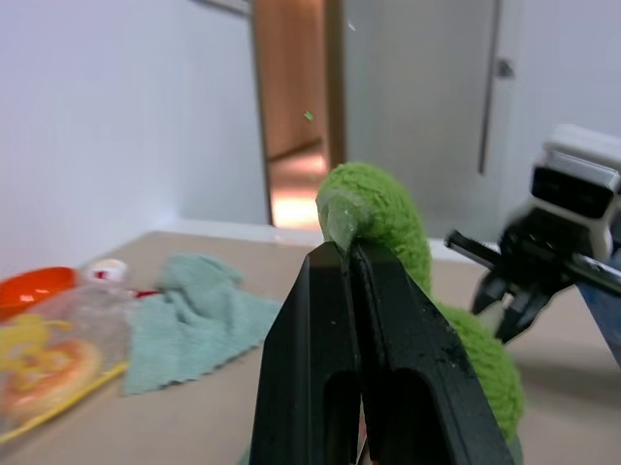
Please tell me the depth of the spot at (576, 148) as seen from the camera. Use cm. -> Somewhere near 19.8 cm.
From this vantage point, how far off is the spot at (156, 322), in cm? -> Its depth is about 45.4 cm.
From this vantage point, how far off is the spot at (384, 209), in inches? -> Somewhere near 3.6 in.
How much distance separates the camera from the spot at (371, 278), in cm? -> 7.2 cm or so.
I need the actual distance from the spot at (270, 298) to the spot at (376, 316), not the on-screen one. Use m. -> My estimate is 0.466 m.
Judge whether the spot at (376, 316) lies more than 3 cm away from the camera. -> yes
